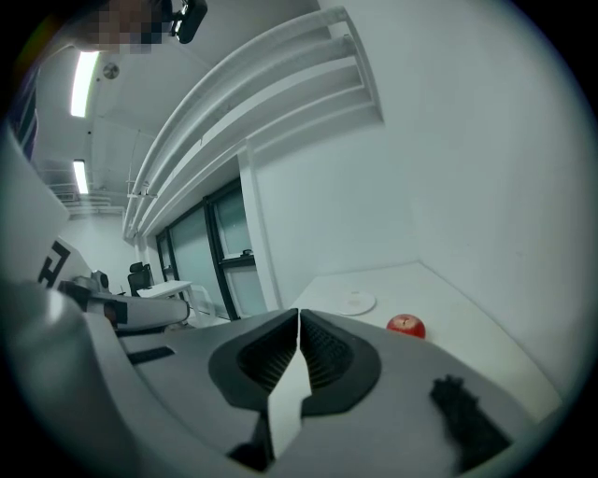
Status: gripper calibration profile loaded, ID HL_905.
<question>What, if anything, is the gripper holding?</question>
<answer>Nothing</answer>
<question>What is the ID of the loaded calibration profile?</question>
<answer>HL_905</answer>
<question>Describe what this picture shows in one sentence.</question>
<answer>A fisheye view over a gripper shows a red apple and a white plate on a white table in the corner of a white room with pipes along the wall.</answer>
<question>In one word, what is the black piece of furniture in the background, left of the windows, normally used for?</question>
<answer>Sitting</answer>
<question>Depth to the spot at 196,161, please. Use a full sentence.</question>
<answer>The spot at 196,161 sits 1189 mm from the camera.</answer>
